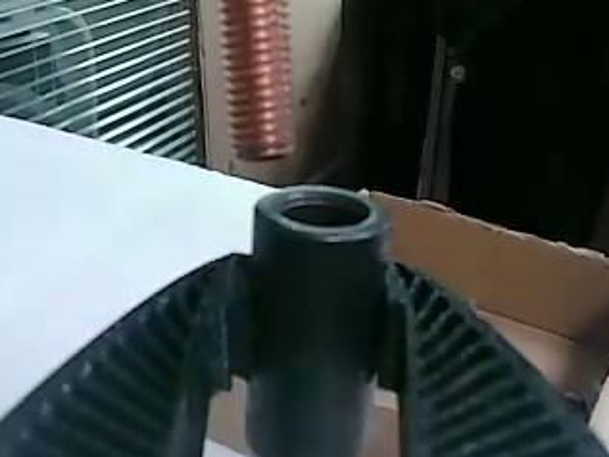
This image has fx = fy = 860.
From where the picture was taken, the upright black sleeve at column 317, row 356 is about thirteen centimetres away.
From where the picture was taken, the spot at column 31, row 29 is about ninety-five centimetres away.
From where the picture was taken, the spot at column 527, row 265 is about forty-three centimetres away.
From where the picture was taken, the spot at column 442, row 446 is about ten centimetres away.
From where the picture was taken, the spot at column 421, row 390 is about eleven centimetres away.
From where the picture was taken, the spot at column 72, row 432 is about ten centimetres away.
